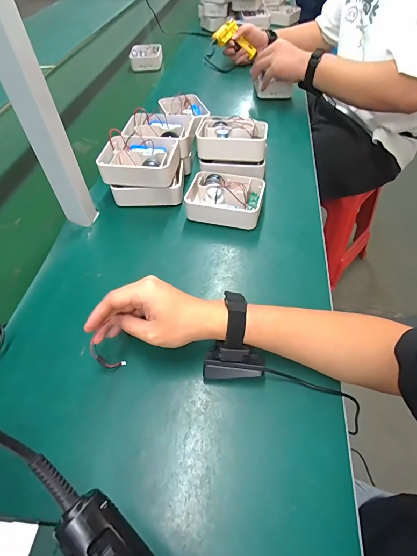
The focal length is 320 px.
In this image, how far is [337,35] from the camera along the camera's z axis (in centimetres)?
95.1

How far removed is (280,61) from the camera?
0.748 m

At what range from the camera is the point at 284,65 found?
0.750 meters

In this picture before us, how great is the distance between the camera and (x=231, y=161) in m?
0.593

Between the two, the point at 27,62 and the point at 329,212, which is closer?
the point at 27,62

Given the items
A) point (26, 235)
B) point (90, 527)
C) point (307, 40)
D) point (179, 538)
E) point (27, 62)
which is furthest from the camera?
point (307, 40)

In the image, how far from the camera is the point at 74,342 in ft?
1.373

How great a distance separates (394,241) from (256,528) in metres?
1.258

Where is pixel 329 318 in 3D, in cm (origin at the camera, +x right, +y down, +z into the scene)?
(14.1, 4.7, 37.1)

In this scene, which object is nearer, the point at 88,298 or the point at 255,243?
the point at 88,298

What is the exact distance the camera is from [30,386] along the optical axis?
0.382 m

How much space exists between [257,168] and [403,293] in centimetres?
100.2

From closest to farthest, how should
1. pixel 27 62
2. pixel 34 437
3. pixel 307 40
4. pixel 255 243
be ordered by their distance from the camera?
pixel 34 437, pixel 27 62, pixel 255 243, pixel 307 40

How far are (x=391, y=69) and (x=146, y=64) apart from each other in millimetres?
709

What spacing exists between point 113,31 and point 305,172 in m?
0.953

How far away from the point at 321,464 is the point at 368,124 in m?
0.849

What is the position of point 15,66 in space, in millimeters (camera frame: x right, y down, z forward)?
(-226, -248, 373)

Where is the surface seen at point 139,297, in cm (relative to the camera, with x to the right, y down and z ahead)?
(-7.4, 2.0, 34.0)

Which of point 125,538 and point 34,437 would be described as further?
point 34,437

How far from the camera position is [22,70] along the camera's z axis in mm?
378

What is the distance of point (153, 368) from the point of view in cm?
39.6

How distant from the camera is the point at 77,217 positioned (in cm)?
53.6

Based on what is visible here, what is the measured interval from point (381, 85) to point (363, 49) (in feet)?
0.760
